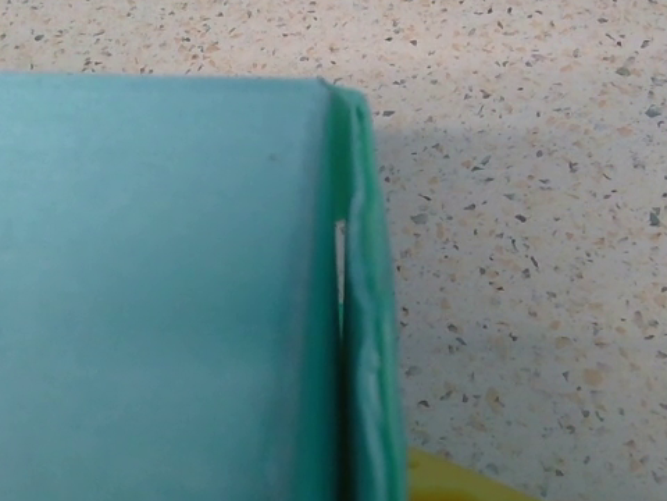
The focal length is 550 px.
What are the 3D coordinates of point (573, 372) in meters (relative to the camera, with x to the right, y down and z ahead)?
(0.057, 0.029, 0.129)

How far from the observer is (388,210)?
0.508ft

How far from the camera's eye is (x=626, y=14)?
18.0 cm

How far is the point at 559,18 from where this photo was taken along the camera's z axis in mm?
182

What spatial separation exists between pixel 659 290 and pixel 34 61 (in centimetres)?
21.7

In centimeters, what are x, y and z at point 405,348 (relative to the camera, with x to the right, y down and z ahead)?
(1.8, 2.5, 13.6)

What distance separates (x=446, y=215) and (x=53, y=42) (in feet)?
0.527

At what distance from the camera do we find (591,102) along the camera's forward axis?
16.5 cm

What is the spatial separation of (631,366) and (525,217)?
0.151 ft

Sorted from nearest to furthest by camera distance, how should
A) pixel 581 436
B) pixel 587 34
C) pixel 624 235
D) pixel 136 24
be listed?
1. pixel 581 436
2. pixel 624 235
3. pixel 587 34
4. pixel 136 24

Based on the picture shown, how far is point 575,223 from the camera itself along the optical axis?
0.483 ft

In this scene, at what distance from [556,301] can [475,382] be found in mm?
30

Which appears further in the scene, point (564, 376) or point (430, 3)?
point (430, 3)

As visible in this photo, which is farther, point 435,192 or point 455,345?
point 435,192

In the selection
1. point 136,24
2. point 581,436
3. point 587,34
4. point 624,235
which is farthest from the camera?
point 136,24

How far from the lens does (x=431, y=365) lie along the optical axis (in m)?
0.134

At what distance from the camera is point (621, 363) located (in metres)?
0.129

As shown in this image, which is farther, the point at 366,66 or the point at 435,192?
the point at 366,66

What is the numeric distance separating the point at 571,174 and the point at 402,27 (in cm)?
7.8

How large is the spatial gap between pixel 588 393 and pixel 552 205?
0.052m

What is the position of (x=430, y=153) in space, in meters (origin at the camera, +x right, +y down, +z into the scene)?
(0.029, -0.029, 0.162)

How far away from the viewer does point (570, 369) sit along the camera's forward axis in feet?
0.425

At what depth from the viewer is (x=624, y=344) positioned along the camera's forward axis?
0.131 m
